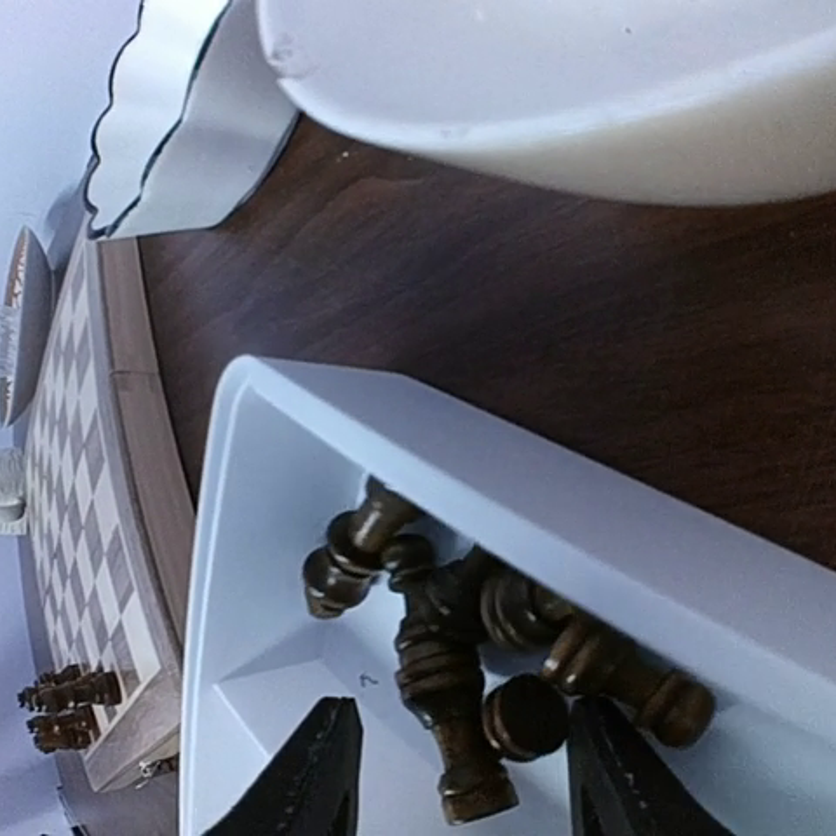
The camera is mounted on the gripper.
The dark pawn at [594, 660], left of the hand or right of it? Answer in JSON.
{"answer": "right"}
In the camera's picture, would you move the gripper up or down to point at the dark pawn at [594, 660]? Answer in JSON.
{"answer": "up"}
